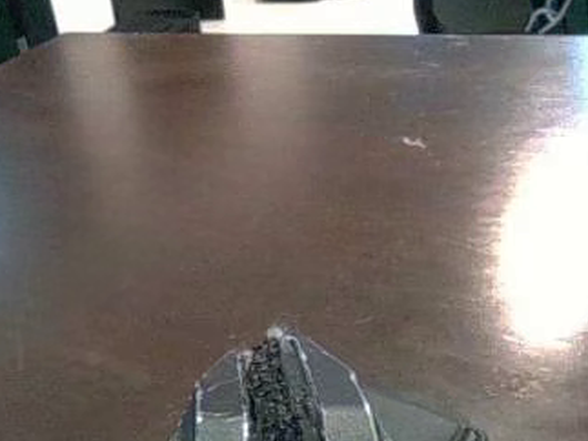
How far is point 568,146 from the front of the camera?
0.52m

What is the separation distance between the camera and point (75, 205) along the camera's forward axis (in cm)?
52.3

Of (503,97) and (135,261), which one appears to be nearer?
(135,261)

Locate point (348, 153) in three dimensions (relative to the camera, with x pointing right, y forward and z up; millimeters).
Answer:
(38, 553, 47)

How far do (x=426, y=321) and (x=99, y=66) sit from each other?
0.59 m

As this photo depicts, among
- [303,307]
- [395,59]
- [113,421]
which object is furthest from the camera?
[395,59]

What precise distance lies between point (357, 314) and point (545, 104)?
0.951 feet

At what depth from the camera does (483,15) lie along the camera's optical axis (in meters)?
1.09

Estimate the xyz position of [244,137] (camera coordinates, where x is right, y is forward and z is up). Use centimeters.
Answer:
(-4.1, 59.8, 6.5)

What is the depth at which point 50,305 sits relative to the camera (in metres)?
0.41

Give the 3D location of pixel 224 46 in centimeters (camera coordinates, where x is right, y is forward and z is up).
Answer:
(-7.9, 83.7, 19.2)

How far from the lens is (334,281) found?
41.1cm

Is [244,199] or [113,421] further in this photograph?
[244,199]

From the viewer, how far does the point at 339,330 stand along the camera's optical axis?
0.37 m

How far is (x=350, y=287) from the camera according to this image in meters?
0.40

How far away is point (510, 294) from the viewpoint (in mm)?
387

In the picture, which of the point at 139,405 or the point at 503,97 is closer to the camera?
the point at 139,405

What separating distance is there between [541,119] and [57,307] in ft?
1.21

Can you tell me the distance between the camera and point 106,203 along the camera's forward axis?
0.52m

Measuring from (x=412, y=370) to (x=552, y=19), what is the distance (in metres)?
0.80

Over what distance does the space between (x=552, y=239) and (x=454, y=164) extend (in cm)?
11.0

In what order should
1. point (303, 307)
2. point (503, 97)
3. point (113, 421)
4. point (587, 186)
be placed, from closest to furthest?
point (113, 421) → point (303, 307) → point (587, 186) → point (503, 97)

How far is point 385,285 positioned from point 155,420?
0.478ft
